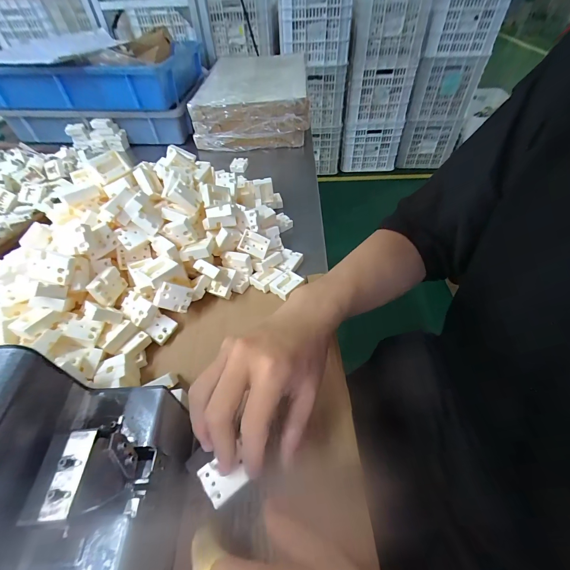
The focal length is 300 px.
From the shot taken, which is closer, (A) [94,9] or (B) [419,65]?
(A) [94,9]

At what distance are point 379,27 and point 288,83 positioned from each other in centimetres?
93.8

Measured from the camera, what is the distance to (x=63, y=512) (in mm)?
151

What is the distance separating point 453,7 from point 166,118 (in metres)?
1.601

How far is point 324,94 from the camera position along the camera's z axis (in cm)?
168.5

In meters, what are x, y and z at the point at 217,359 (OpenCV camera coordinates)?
(-0.050, 0.056, 0.222)

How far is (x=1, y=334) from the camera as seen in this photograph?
0.280m

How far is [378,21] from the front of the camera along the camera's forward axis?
4.470 feet

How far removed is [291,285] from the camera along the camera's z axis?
1.196ft

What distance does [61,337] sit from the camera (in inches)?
10.89

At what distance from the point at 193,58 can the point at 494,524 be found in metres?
0.975

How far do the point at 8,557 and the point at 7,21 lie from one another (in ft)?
7.488

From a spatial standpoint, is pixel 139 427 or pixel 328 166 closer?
pixel 139 427

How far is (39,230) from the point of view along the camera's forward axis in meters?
0.323

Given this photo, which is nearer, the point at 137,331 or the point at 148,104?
the point at 137,331

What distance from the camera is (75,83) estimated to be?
22.79 inches

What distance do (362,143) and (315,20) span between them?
31.07 inches

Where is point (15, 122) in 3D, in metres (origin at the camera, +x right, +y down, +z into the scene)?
(-0.617, -0.371, 0.681)

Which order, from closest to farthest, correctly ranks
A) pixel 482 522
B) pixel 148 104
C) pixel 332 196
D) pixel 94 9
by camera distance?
1. pixel 482 522
2. pixel 148 104
3. pixel 94 9
4. pixel 332 196

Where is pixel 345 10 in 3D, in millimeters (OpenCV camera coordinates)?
(262, -1193, 1293)

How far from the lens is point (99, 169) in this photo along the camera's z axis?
343 millimetres

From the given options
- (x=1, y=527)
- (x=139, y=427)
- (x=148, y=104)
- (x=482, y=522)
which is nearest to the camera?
(x=1, y=527)

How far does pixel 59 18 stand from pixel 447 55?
75.04 inches
